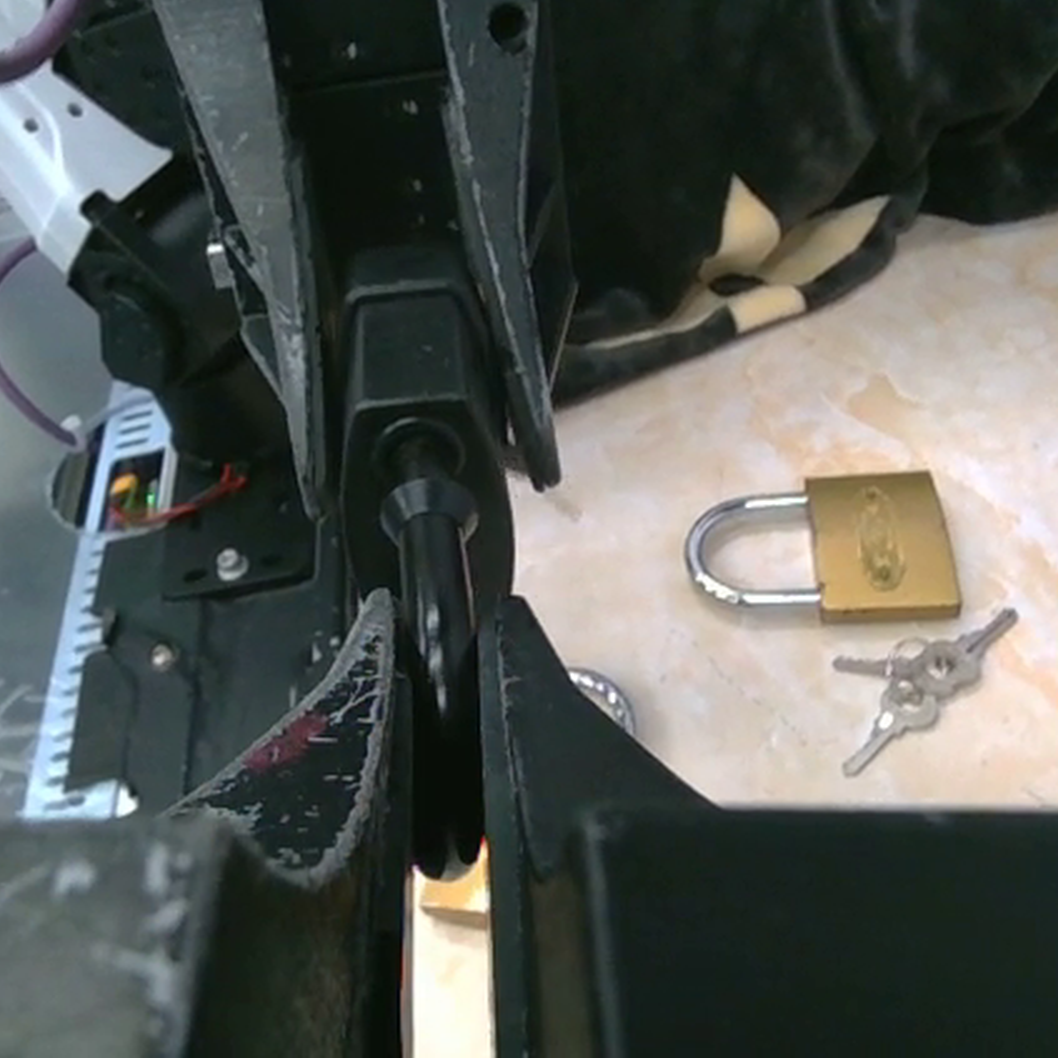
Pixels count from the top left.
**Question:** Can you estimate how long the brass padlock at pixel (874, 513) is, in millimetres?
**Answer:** 100 mm

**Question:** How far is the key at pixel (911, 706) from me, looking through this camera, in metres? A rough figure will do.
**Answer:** 0.38 m

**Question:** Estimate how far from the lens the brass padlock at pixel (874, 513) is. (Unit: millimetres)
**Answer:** 428 mm

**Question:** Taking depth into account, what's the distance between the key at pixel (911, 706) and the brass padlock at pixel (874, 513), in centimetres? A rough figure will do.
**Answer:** 8 cm

